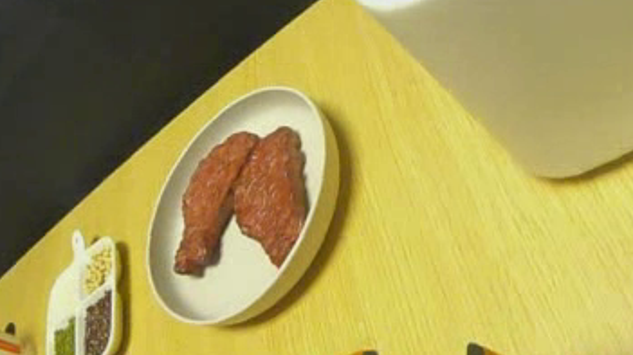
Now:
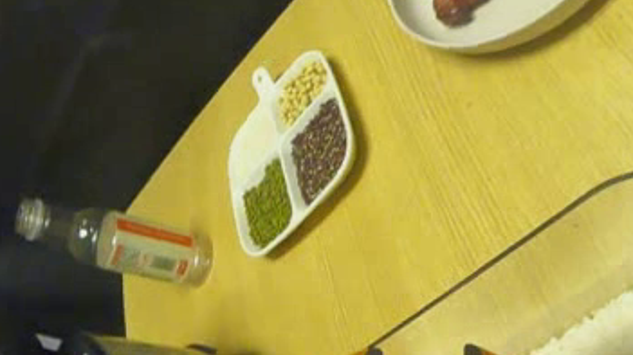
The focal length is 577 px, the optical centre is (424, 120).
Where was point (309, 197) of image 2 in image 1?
out of view
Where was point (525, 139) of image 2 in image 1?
out of view
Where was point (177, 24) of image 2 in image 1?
[25, 162]
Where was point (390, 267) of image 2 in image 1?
out of view
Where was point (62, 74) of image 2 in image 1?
out of view
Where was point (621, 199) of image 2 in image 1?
out of view
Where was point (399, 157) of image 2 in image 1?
out of view
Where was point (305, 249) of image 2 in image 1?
out of view
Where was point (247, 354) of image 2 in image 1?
out of view
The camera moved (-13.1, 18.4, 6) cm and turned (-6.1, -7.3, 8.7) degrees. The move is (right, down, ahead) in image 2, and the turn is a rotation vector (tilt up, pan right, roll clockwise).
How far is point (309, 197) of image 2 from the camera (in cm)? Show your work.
Same point in image 1: out of view, so can't triangulate
Depth ~ 43.1 cm
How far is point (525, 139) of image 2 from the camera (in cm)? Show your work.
Same point in image 1: out of view, so can't triangulate
Depth ~ 32.2 cm
